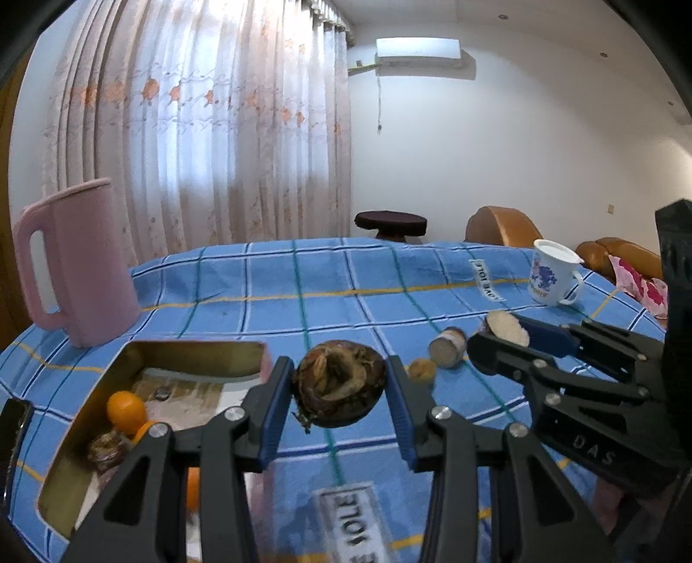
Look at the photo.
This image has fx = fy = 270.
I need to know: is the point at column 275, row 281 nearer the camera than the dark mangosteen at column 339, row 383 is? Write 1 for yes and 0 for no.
0
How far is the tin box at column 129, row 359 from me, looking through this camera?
~18.7cm
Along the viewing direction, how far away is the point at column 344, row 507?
~12.3cm
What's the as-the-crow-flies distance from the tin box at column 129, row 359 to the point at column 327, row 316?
~23.4cm
